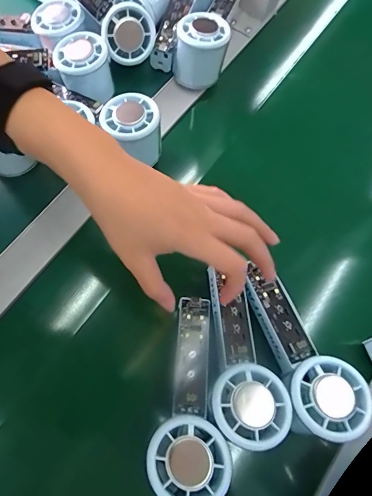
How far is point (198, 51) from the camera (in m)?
0.384
